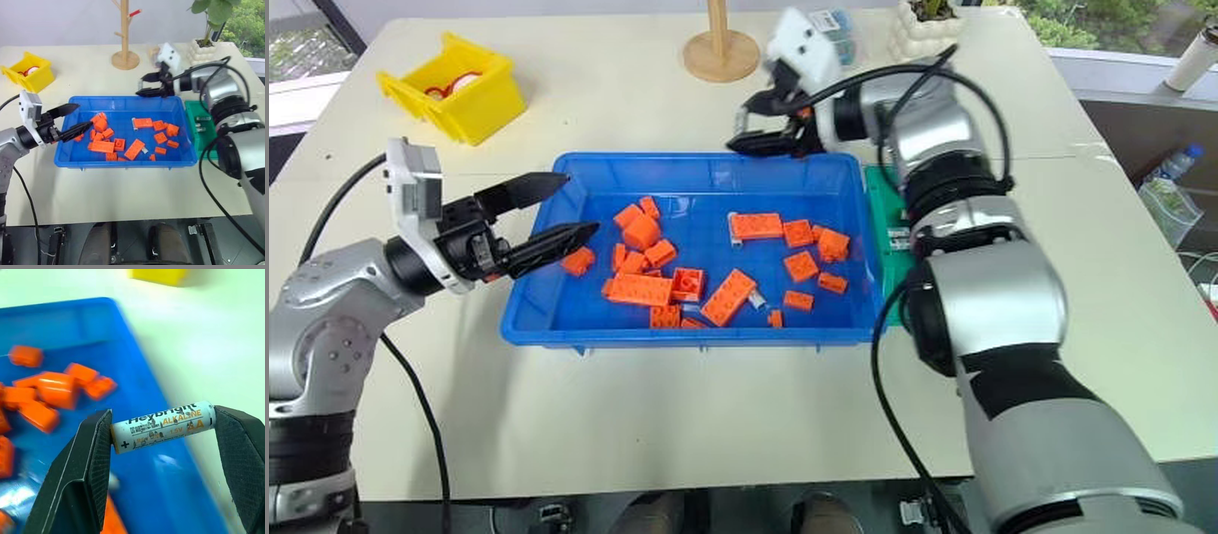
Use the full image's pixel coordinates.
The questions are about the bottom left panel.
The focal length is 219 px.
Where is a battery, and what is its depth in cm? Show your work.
Location: (164, 425)
Edges: (112, 440), (215, 412)
Span in the image = sqrt((215 - 112)^2 + (440 - 412)^2) = 107 px
True span: about 4.8 cm
Depth = focal length * true span / span in the image = 219 * 4.8 / 107 = 9.8 cm
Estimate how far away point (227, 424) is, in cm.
8.6
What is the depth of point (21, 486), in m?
0.18
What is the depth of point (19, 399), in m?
0.21
